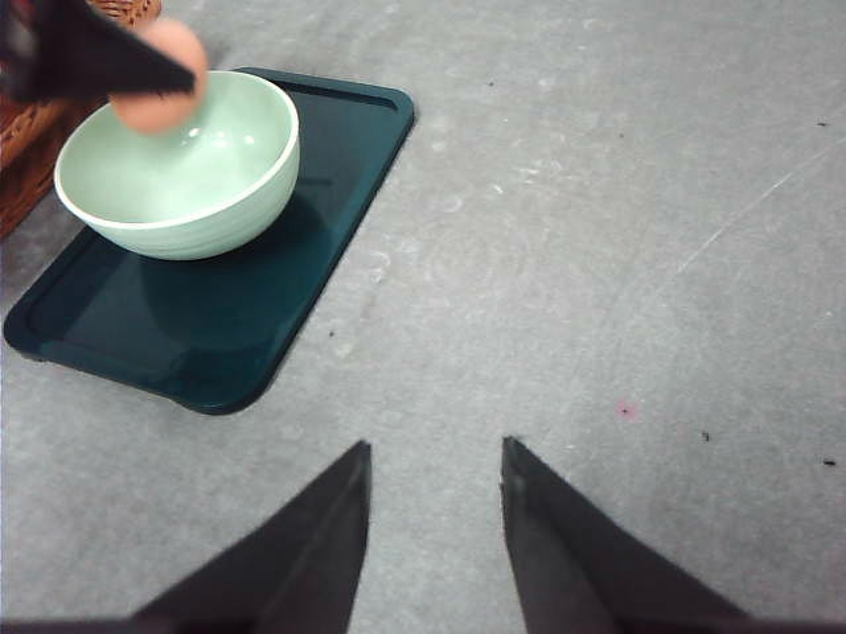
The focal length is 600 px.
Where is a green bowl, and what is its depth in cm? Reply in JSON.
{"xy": [189, 192], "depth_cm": 38.3}
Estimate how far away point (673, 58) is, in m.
0.450
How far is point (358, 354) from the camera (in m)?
0.319
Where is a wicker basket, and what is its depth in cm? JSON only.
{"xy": [33, 128], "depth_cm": 35.6}
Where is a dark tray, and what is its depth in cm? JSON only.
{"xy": [198, 333], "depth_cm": 32.8}
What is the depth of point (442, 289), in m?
0.340
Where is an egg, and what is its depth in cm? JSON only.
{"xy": [153, 112], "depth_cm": 30.8}
